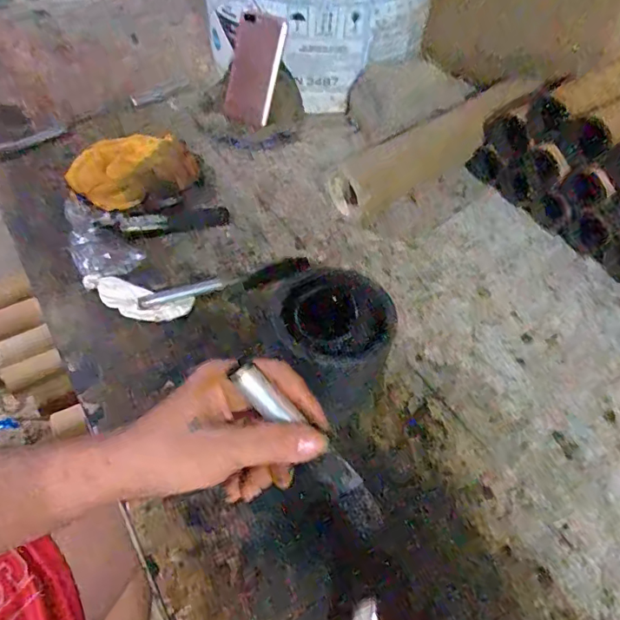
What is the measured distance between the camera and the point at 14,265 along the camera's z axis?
3.379ft

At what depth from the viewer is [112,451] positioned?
29.7cm

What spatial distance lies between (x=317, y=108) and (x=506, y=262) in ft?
1.214

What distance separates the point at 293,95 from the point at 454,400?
20.07 inches

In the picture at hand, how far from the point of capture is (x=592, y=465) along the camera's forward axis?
45.2 cm

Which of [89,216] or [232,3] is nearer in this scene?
[89,216]

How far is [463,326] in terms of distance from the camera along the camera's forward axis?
21.33 inches

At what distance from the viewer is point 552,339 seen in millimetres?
536

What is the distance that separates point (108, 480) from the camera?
0.981 ft

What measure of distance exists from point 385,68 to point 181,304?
474 millimetres

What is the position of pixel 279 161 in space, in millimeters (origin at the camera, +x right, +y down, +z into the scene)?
(-43, -207, 699)

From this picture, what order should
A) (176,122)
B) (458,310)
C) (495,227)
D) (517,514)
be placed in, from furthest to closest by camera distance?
(176,122), (495,227), (458,310), (517,514)

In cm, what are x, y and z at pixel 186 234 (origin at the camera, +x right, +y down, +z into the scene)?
(-14.7, -8.9, 58.9)

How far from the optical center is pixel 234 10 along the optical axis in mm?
700

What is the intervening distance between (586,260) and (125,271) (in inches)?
20.82

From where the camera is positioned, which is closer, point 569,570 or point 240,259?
point 569,570

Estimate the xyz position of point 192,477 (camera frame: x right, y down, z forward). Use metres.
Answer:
(-0.069, 0.098, 0.293)

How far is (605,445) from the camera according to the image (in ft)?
1.526

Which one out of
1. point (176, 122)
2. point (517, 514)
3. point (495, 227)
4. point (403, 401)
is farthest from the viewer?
point (176, 122)

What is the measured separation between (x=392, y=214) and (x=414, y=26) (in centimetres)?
29.3

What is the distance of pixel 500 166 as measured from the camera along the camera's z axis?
0.668 metres

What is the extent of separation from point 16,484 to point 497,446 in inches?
14.90

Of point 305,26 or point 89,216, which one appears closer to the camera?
point 89,216
